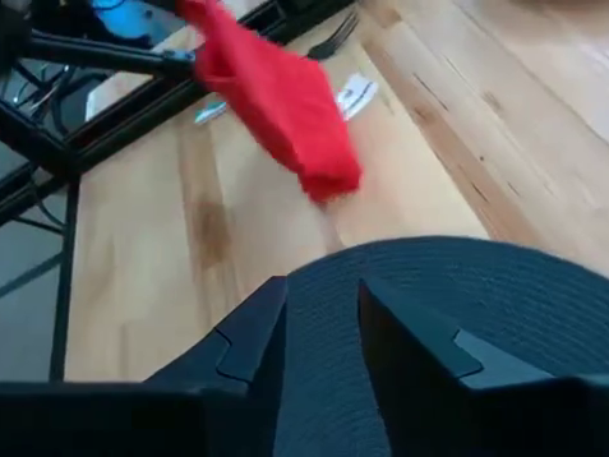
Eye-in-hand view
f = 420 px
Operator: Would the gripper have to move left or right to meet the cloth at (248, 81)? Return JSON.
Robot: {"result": "left"}
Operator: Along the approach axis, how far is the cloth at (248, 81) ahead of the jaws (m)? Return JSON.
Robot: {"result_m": 0.127}
